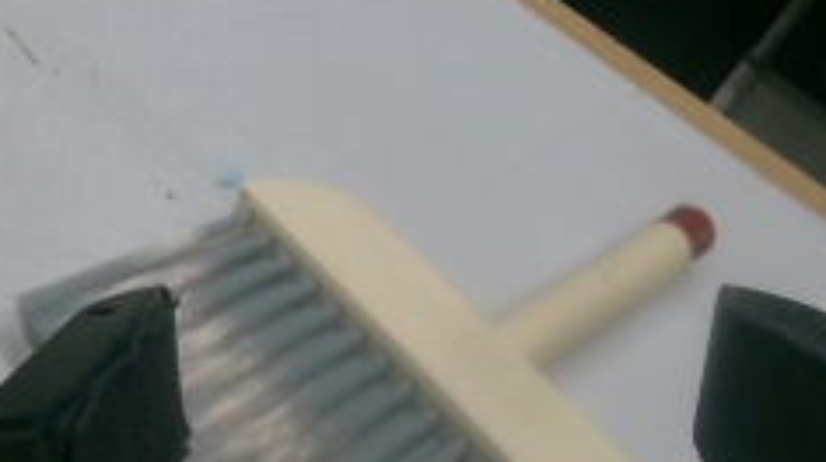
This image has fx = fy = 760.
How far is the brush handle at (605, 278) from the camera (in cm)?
25.3
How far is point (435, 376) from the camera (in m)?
0.189
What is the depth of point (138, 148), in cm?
24.1
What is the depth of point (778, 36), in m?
1.435
